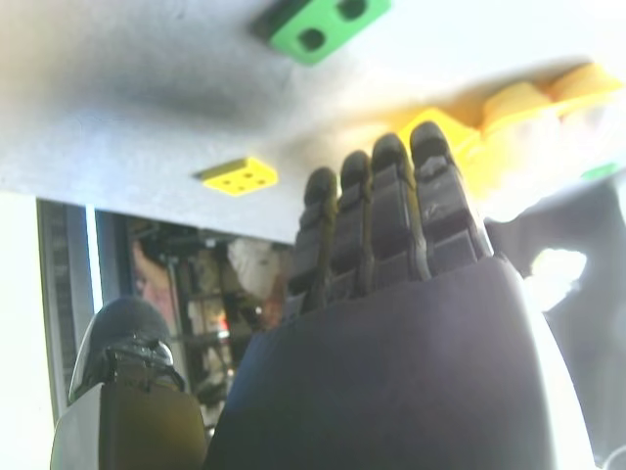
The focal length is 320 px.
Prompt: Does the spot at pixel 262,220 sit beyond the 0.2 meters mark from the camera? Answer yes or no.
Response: Yes.

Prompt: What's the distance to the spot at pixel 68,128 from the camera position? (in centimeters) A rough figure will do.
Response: Approx. 16 centimeters.

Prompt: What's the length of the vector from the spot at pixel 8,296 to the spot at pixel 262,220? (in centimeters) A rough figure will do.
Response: Approx. 27 centimeters.

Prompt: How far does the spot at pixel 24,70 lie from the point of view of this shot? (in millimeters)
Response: Approx. 120 millimeters.

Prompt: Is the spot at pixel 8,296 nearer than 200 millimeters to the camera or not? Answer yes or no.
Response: No.

